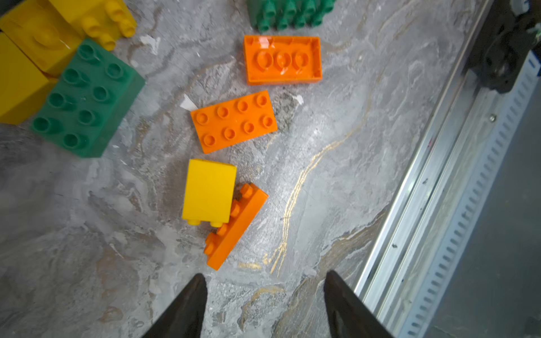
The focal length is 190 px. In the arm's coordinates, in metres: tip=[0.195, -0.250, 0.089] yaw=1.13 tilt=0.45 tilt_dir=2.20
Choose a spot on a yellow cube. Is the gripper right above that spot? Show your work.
Yellow cube: at (211, 176)
Where the gripper would land: (242, 228)
Offset right in the image ≈ -0.025 m
Offset up in the image ≈ 0.047 m
Image right, in the arm's axes = (cos(yaw), sin(yaw)) = (cos(1.13), sin(1.13)) = (0.427, 0.904)
Image up, in the arm's axes = (-sin(yaw), cos(yaw)) = (-0.904, 0.427)
Move = offset right * image right + offset up * image up = -0.025 * (0.427, 0.904) + 0.047 * (-0.904, 0.427) = (-0.053, -0.003) m
New position = tip + move = (0.195, -0.250) + (-0.053, -0.003) = (0.142, -0.253) m
Distance to move = sqrt((-0.053)^2 + (-0.003)^2) = 0.053 m
Lined up (within 0.02 m)? 0.053 >= 0.02, so no
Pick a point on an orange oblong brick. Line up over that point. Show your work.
Orange oblong brick: at (220, 242)
Where the gripper would land: (242, 228)
Offset right in the image ≈ -0.020 m
Offset up in the image ≈ 0.002 m
Image right, in the arm's axes = (cos(yaw), sin(yaw)) = (cos(1.13), sin(1.13)) = (0.427, 0.904)
Image up, in the arm's axes = (-sin(yaw), cos(yaw)) = (-0.904, 0.427)
Move = offset right * image right + offset up * image up = -0.020 * (0.427, 0.904) + 0.002 * (-0.904, 0.427) = (-0.010, -0.017) m
New position = tip + move = (0.195, -0.250) + (-0.010, -0.017) = (0.185, -0.267) m
Distance to move = sqrt((-0.010)^2 + (-0.017)^2) = 0.01972 m
Lined up before moving (within 0.02 m)? 0.01972 < 0.02, so yes
